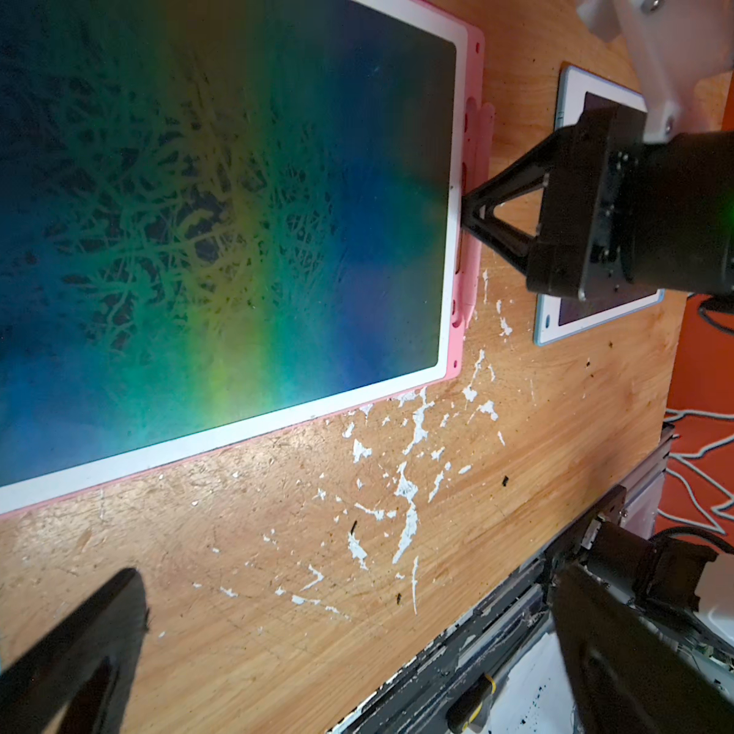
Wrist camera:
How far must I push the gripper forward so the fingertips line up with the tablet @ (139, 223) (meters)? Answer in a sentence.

The remaining forward travel before the fingers are even with the tablet @ (139, 223) is 0.088 m.

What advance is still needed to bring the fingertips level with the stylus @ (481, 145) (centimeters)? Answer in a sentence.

To be level with the stylus @ (481, 145), the gripper must still advance 21.3 cm.

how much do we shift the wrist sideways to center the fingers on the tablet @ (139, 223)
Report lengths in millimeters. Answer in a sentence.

The arm's lateral step to align the jaws with the tablet @ (139, 223) is 74 mm left.

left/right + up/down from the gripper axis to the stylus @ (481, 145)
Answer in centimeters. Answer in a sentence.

The sideways and vertical offset from the gripper's axis to the stylus @ (481, 145) is 8.0 cm right and 8.3 cm up.

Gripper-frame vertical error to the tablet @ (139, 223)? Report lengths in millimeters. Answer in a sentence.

In gripper coordinates, the vertical correction needed to align with the tablet @ (139, 223) is 62 mm up.

